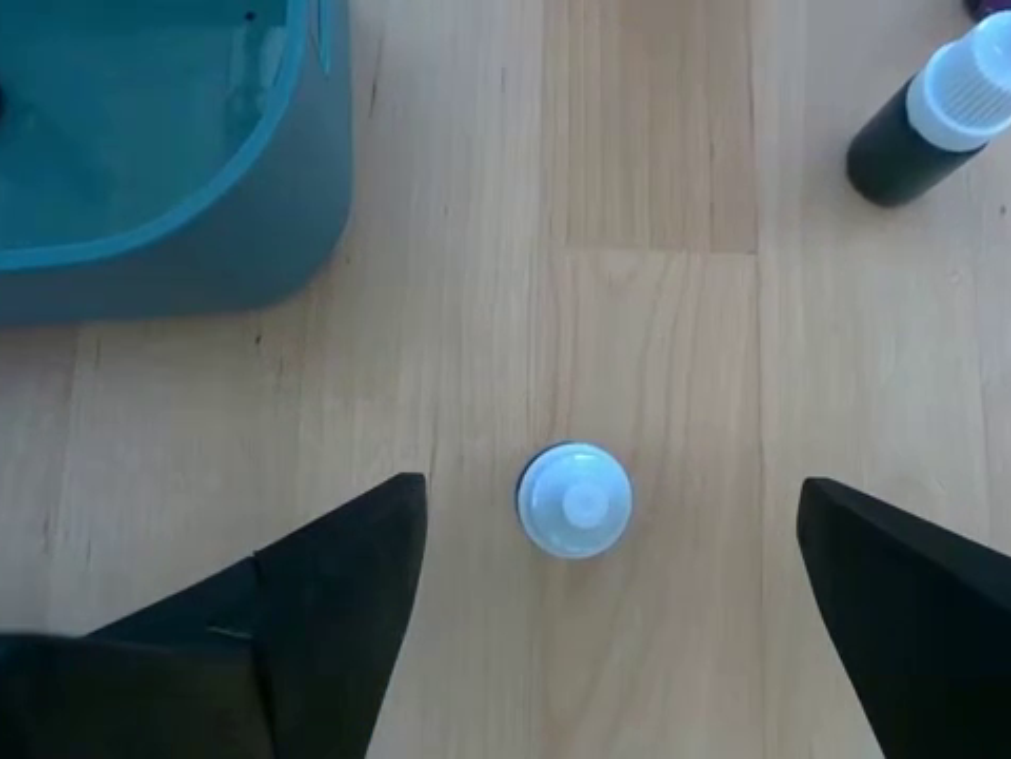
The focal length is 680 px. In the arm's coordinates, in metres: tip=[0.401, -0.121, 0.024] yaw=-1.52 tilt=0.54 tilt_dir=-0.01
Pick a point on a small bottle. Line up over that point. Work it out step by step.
Small bottle: pixel (955, 106)
Where the gripper would land: (610, 505)
Gap right in the image: about 0.058 m
Gap up in the image: about 0.066 m
Image right, in the arm's axes = (cos(yaw), sin(yaw)) = (cos(-1.52), sin(-1.52)) = (0.051, -0.999)
Image up, in the arm's axes = (-sin(yaw), cos(yaw)) = (0.999, 0.051)
Move = gap right * image right + gap up * image up = 0.058 * (0.051, -0.999) + 0.066 * (0.999, 0.051) = (0.069, -0.055) m
Goal = tip + move = (0.401, -0.121) + (0.069, -0.055) = (0.470, -0.176) m
Length of the move = sqrt(0.069^2 + (-0.055)^2) = 0.088 m
Lined up before the move (within 0.02 m)? 0.088 >= 0.02, so no
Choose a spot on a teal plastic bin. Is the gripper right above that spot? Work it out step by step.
Teal plastic bin: pixel (146, 199)
Where the gripper would land: (610, 505)
Gap right in the image: about -0.094 m
Gap up in the image: about 0.063 m
Image right, in the arm's axes = (cos(yaw), sin(yaw)) = (cos(-1.52), sin(-1.52)) = (0.051, -0.999)
Image up, in the arm's axes = (-sin(yaw), cos(yaw)) = (0.999, 0.051)
Move = gap right * image right + gap up * image up = -0.094 * (0.051, -0.999) + 0.063 * (0.999, 0.051) = (0.058, 0.097) m
Goal = tip + move = (0.401, -0.121) + (0.058, 0.097) = (0.459, -0.024) m
Length of the move = sqrt(0.058^2 + 0.097^2) = 0.113 m
Lined up (within 0.02 m)? 0.113 >= 0.02, so no
